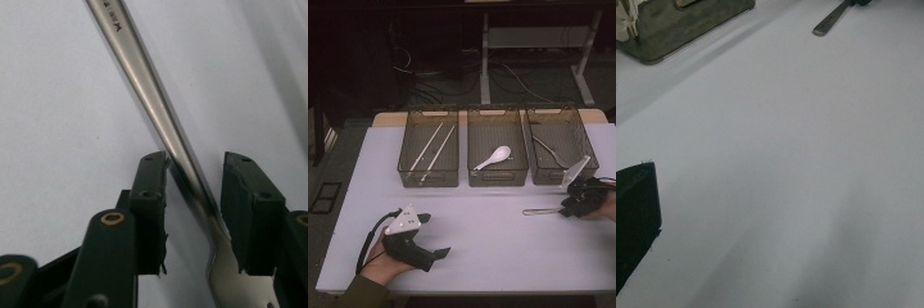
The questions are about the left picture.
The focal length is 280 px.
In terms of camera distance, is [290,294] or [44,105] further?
[44,105]

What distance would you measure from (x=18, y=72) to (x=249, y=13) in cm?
9.6

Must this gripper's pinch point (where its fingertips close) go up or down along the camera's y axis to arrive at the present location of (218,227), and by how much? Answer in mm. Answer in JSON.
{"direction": "down", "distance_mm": 20}

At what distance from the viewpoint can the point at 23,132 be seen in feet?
0.367

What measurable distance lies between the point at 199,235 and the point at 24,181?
0.232ft

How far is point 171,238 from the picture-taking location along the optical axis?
0.107 meters

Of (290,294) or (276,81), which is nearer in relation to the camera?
(290,294)

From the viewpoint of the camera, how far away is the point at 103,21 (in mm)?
114

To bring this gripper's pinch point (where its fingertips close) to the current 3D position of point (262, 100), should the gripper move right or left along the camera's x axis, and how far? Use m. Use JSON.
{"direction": "right", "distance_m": 0.030}

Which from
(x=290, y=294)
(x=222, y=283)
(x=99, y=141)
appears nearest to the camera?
(x=290, y=294)

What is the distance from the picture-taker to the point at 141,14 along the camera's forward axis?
0.372ft

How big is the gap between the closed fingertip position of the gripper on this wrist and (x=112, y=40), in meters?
0.061

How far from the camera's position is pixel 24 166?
0.111 meters

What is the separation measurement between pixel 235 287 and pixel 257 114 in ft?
0.211

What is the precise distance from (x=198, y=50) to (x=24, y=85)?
7.1 cm

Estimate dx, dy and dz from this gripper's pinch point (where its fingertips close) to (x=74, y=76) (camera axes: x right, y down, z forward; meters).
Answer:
(-0.045, -0.038, 0.001)

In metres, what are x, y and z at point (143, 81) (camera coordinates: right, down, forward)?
(-0.004, -0.029, 0.112)

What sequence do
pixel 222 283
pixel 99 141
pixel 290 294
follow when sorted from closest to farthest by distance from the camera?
pixel 290 294 < pixel 222 283 < pixel 99 141

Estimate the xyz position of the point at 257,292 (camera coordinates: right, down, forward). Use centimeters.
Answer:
(3.3, 4.3, 8.6)

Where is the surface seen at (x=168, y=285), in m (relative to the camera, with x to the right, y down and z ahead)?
(0.006, 0.050, 0.106)

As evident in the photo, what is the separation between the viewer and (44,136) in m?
0.111

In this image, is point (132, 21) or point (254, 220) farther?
point (132, 21)

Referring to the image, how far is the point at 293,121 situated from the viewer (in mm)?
109

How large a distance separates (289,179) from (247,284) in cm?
4.4

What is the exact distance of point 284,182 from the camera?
0.107 meters

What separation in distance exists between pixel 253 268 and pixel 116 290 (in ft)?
0.134

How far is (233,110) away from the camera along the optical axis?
0.360ft
